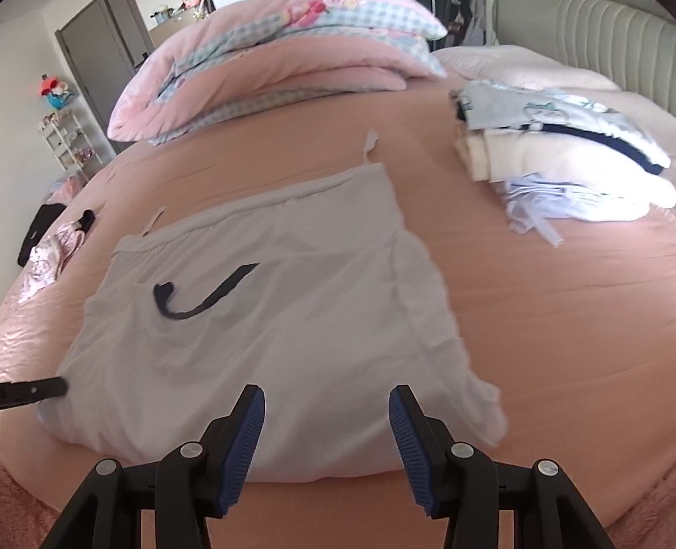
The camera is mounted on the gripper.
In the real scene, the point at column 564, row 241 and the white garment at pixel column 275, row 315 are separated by 24 centimeters, point to point.
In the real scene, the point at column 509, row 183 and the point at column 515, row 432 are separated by 20 centimeters, point to point.
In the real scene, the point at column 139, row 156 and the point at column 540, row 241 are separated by 110 centimeters, point to point.
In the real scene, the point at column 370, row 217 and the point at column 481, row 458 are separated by 23 centimeters, point to point.
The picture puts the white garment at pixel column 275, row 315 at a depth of 21 centimeters.
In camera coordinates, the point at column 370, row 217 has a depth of 27 centimeters.
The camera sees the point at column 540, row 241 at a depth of 21 centimeters.
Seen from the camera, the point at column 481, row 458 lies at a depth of 6 centimeters.
